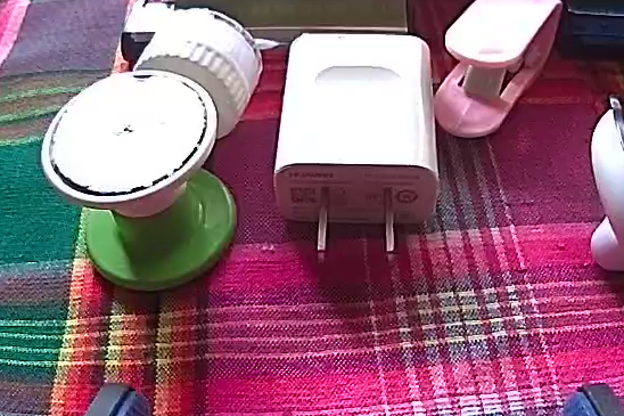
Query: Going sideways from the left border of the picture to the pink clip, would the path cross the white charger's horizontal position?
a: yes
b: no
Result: a
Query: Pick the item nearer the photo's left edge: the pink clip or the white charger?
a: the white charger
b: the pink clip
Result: a
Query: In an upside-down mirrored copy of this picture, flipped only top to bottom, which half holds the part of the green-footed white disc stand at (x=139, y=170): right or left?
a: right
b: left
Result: b
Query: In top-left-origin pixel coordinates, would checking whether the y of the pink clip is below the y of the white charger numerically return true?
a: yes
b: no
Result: a
